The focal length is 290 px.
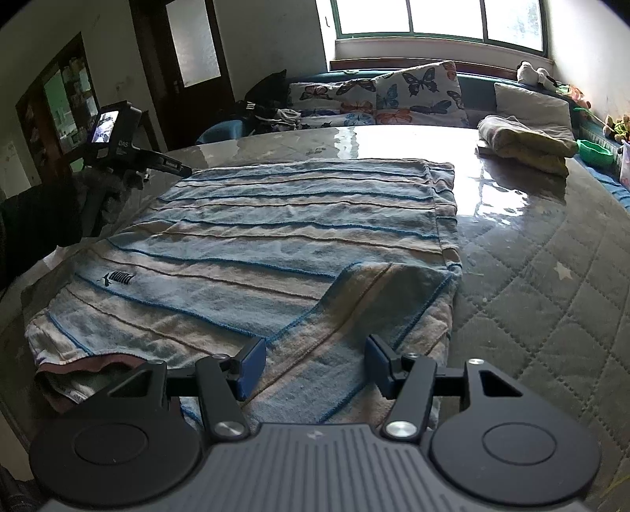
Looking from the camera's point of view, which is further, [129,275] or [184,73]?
[184,73]

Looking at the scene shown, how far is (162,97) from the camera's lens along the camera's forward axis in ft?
7.004

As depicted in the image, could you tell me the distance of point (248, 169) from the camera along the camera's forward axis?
1.418 ft

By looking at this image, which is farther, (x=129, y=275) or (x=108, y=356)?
(x=129, y=275)

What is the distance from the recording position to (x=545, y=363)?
0.132 m

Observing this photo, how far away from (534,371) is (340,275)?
0.142m

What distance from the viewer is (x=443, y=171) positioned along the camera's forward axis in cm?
32.4

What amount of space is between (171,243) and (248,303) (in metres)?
0.157

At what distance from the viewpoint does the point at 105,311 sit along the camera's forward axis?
0.224m

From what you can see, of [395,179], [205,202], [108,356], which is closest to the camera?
[108,356]

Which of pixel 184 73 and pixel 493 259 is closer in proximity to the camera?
pixel 493 259

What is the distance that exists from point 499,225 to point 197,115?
279.5 centimetres

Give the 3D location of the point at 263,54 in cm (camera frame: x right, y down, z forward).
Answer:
(-37.6, -159.7, 169.5)

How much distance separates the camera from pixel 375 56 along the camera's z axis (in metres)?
1.975

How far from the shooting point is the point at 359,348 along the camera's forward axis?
0.538 feet

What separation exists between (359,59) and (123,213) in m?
2.200

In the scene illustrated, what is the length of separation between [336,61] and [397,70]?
57.9cm

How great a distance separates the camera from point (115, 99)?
2.055m

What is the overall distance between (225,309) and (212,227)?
140 millimetres

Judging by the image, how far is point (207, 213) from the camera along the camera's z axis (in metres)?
0.338

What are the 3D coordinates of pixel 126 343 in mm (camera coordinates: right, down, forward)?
(-148, 56, 192)

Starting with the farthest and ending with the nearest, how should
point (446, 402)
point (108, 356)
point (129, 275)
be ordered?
point (129, 275), point (108, 356), point (446, 402)

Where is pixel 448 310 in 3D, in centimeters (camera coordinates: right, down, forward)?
(8.3, 2.3, 16.7)
